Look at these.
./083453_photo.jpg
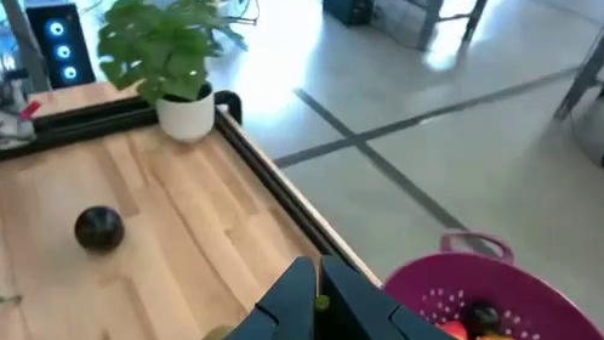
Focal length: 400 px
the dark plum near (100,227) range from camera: 18.8 inches
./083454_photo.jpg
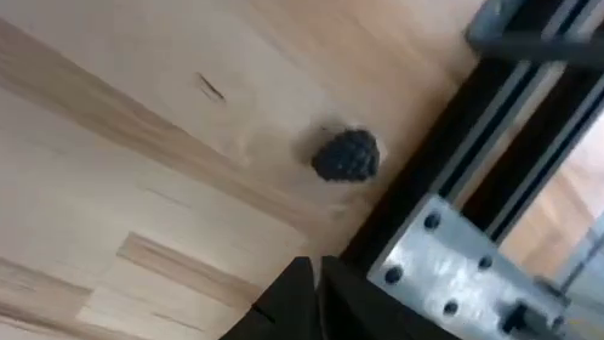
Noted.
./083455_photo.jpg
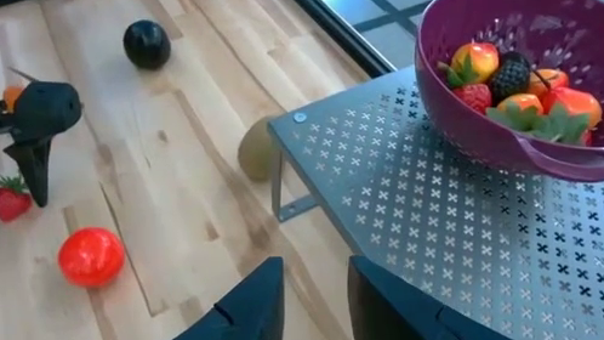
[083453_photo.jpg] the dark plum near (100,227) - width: 2.2 inches
